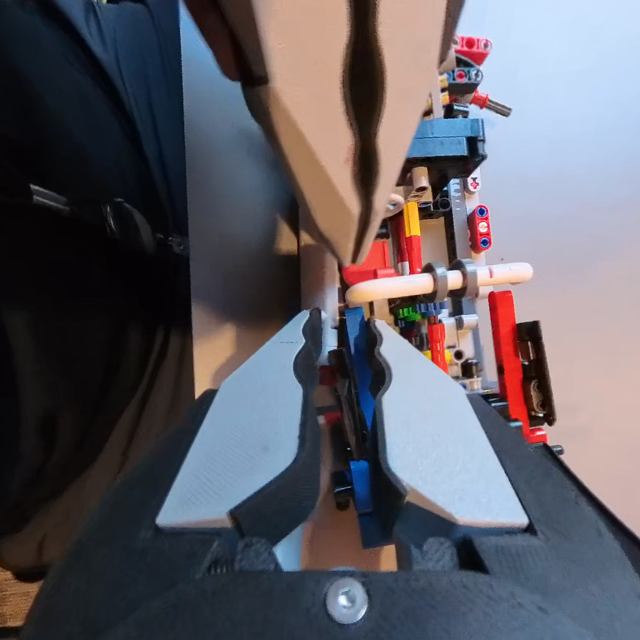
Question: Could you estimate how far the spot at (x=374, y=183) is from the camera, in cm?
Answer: It's 11.9 centimetres away.

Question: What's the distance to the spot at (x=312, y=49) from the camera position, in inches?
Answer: Close to 3.7 inches.

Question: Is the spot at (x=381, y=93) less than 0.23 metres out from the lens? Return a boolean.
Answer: true

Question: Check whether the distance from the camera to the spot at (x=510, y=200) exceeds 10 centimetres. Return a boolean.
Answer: true

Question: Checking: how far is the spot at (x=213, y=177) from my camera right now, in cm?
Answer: About 20.2 centimetres.

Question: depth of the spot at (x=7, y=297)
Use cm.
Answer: Estimated at 16.3 centimetres.

